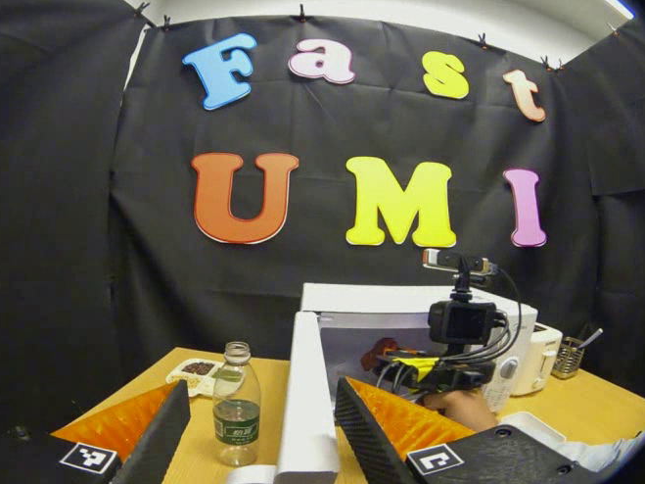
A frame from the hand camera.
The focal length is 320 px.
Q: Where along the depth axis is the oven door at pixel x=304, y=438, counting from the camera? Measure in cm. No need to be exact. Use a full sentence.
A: The camera is 14 centimeters from the oven door at pixel x=304, y=438.
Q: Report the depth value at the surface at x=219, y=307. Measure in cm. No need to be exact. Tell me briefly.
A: That's 81 centimeters.
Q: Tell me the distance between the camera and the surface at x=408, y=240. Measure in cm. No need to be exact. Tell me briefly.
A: About 90 centimeters.
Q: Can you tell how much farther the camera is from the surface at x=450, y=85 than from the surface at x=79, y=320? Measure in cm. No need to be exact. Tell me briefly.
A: 32 centimeters.
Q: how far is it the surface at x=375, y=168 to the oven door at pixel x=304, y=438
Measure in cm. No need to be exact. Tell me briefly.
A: Estimated: 86 centimeters.
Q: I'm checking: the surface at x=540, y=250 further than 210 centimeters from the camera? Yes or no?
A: no
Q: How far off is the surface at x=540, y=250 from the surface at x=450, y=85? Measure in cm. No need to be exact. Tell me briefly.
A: Somewhere around 71 centimeters.
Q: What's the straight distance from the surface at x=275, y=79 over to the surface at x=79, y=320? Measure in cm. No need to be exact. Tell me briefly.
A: It comes to 102 centimeters.
